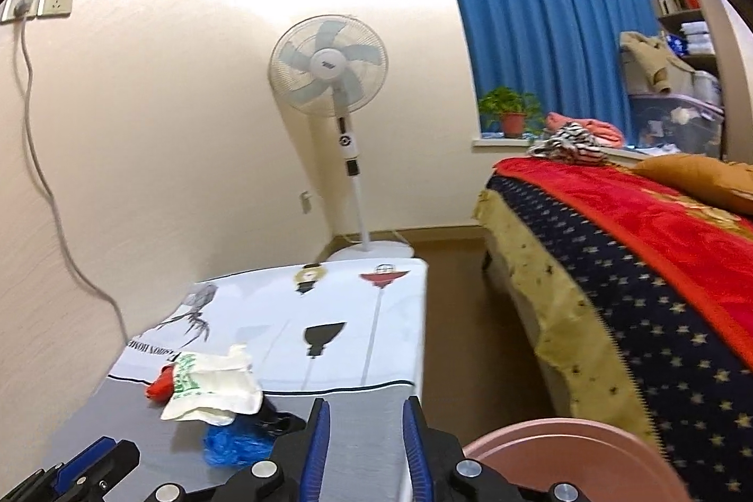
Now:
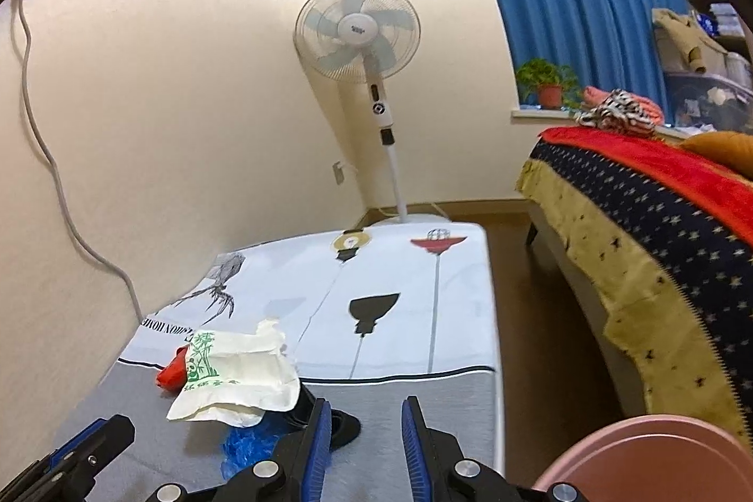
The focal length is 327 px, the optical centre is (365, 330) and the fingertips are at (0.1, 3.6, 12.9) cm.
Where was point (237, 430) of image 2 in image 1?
[214, 427]
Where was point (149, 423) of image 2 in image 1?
[140, 428]
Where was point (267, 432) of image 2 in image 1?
[239, 430]
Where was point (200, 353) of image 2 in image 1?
[184, 370]
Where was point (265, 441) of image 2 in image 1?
[237, 436]
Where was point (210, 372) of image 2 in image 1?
[192, 385]
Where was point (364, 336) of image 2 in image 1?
[314, 358]
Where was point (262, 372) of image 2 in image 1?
[233, 385]
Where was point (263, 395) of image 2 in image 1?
[234, 402]
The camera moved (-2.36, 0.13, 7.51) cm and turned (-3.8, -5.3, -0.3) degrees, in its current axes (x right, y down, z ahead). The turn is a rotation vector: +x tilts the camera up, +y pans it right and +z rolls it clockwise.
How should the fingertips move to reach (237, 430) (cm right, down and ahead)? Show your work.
Match in image 1: (214, 427)
Lens distortion: too large to triangulate
Depth ≈ 19.9 cm
Right of the camera ≈ -8.6 cm
Down from the camera ≈ 6.7 cm
From the fingertips = (right, down, depth) − fingertips = (-8.6, 6.7, 19.9) − (0.1, 3.6, 12.9) = (-8.7, 3.1, 7.0) cm
Between the fingers? no
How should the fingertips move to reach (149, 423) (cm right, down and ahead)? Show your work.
Match in image 1: (140, 428)
Lens distortion: too large to triangulate
Depth ≈ 26.9 cm
Right of the camera ≈ -22.0 cm
Down from the camera ≈ 9.4 cm
From the fingertips = (right, down, depth) − fingertips = (-22.0, 9.4, 26.9) − (0.1, 3.6, 12.9) = (-22.1, 5.8, 14.0) cm
Between the fingers? no
